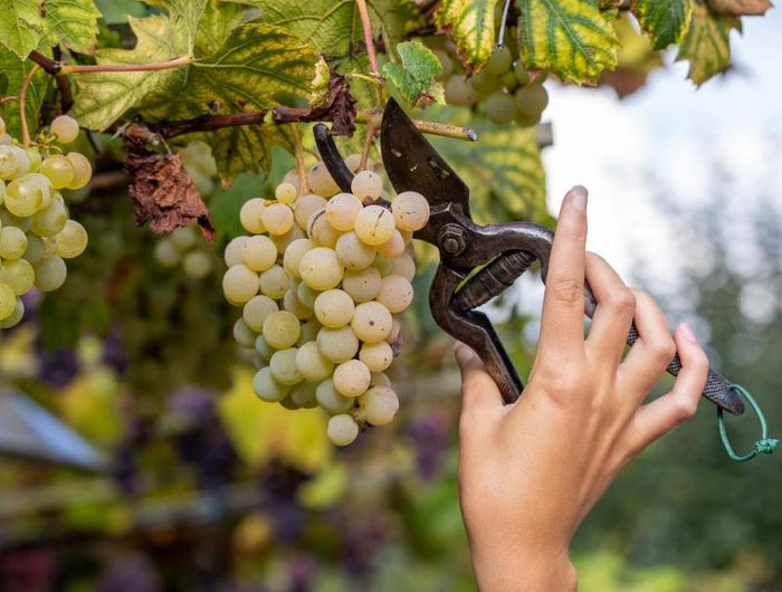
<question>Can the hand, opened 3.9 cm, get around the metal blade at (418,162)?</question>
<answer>Yep.</answer>
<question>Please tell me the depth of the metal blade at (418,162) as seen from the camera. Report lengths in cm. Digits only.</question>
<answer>56.3</answer>
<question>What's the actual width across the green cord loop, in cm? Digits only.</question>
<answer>2.0</answer>
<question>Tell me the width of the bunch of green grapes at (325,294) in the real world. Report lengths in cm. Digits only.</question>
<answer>7.6</answer>
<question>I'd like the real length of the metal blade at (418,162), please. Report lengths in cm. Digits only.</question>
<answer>5.3</answer>
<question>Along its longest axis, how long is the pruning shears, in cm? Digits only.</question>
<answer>20.8</answer>
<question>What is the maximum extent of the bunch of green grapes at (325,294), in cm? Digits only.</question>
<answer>11.3</answer>
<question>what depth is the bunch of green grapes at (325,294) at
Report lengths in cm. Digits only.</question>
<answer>56.1</answer>
